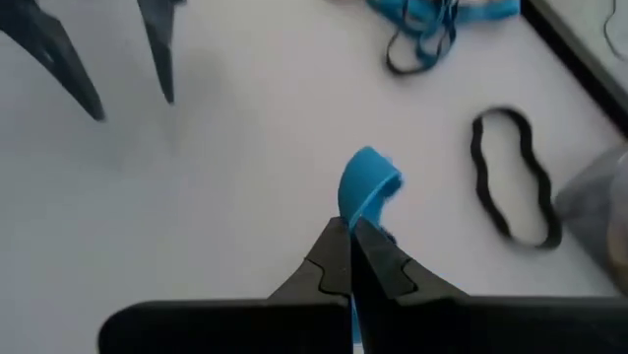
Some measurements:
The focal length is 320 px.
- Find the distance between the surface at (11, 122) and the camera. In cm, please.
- 27.7 centimetres.
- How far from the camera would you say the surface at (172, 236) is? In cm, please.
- 26.1 centimetres.
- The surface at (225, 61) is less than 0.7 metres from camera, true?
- Yes.
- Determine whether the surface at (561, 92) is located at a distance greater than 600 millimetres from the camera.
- No.
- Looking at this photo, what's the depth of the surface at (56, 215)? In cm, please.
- 25.7 centimetres.
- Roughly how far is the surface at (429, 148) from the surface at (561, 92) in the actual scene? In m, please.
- 0.179 metres.
